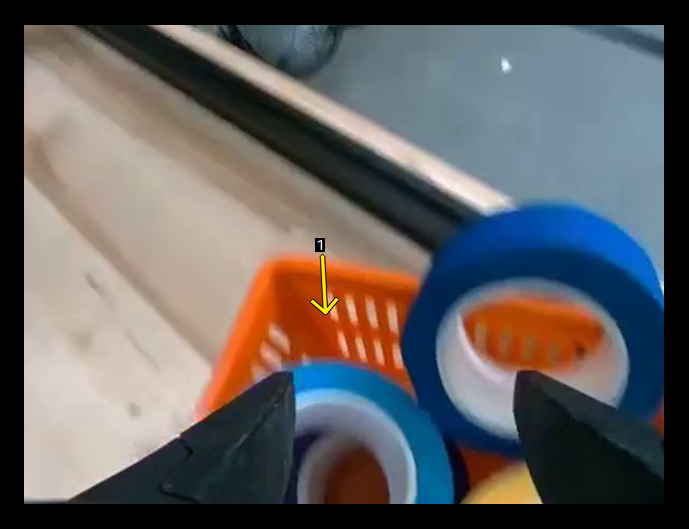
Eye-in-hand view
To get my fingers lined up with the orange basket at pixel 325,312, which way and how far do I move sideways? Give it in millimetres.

24 mm left

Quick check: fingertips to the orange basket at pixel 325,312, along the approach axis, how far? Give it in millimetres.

53 mm

